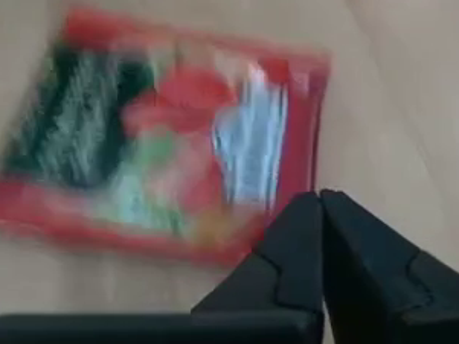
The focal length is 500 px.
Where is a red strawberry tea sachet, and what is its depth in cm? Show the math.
Pixel: (157, 165)
Edge pixels: (22, 116), (313, 171)
Span in the image = sqrt((313 - 22)^2 + (171 - 116)^2) = 296 px
Physical span: about 7.8 cm
Depth = focal length * physical span / span in the image = 500 * 7.8 / 296 = 13.2 cm
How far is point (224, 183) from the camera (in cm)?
12.4
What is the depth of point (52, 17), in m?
0.155
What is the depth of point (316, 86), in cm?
14.4
